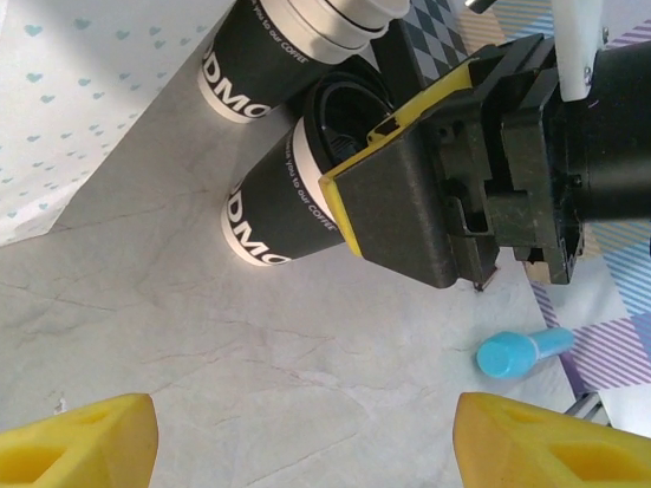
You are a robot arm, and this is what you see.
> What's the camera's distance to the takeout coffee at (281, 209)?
Looks like 26.4 cm.
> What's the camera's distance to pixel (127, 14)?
Looks like 10.7 cm.
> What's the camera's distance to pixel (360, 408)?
Looks like 34.4 cm.
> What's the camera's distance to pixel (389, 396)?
Looks like 37.0 cm.
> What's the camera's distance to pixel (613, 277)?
Looks like 64.6 cm.
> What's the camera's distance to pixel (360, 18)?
Looks like 27.0 cm.
